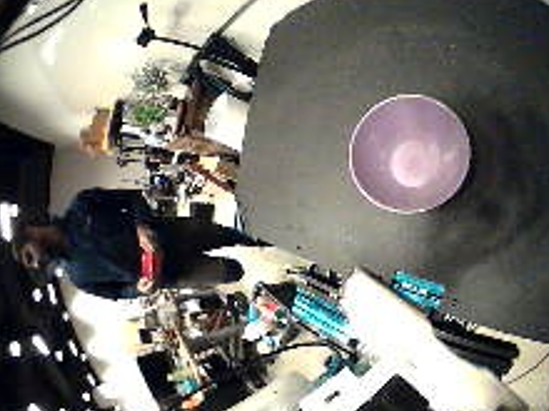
How much farther off is the plant at (148, 90) than the spot at (442, 302)? Tell me briefly.
Close to 77.6 cm.
what's the gap in depth from the spot at (373, 125) to the spot at (150, 85)
Tell me briefly.
Close to 70.3 cm.
What's the distance from my viewpoint to the bowl at (410, 155)? Tell me briefly.
Maybe 27.8 cm.
Let me check the distance from the bowl at (410, 155) to the plant at (148, 90). Tell me briefly.
Somewhere around 141.1 cm.
how far away is the spot at (452, 203) from the camera in this shot
Answer in a sentence.
The depth is 22.3 cm.
Less than 220 cm between the lens and the spot at (218, 128)? (Y/N)
Y.
does the spot at (235, 242) exceed 230 cm in distance from the camera
(Y/N)
N.
